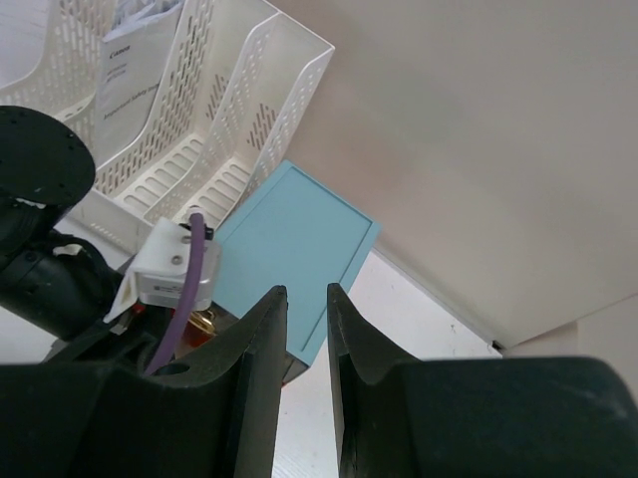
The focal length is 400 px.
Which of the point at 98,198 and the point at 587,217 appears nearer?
the point at 98,198

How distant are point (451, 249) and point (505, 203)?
0.126 m

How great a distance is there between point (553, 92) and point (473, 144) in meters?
0.112

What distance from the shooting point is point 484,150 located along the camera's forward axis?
20.82 inches

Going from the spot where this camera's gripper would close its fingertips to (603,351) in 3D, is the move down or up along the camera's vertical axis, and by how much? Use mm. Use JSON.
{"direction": "down", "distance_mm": 129}

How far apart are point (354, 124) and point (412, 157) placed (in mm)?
102

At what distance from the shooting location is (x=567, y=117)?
1.496ft

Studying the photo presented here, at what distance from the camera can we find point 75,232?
20.24 inches

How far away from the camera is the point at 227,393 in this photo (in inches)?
2.73

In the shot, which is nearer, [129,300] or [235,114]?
[129,300]

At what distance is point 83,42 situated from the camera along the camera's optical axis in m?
0.559

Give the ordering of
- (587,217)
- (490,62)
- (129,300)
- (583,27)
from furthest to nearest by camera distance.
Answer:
(587,217) → (490,62) → (583,27) → (129,300)

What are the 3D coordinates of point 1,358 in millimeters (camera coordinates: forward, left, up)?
(412, 338, -124)

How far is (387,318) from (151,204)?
409 millimetres

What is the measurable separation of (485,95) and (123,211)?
0.464 meters

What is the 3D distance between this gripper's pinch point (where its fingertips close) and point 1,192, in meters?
0.156

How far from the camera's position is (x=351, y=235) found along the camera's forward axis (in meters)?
0.512

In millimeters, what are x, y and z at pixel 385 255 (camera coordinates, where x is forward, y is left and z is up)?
(721, -117, -25)

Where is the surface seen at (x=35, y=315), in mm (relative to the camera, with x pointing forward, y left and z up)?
(241, 177, -45)

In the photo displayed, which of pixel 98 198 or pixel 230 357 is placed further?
pixel 98 198

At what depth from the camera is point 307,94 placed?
1.705 feet

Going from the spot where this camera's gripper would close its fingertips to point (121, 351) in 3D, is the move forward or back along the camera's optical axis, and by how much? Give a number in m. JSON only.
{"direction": "forward", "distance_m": 0.098}

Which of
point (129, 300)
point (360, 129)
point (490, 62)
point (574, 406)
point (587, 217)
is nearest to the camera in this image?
point (574, 406)

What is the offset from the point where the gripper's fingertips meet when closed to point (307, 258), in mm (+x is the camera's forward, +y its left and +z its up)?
(313, 10, 0)

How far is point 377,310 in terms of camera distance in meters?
0.649

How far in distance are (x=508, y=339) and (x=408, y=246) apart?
0.251 meters

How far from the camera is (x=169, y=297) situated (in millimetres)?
229
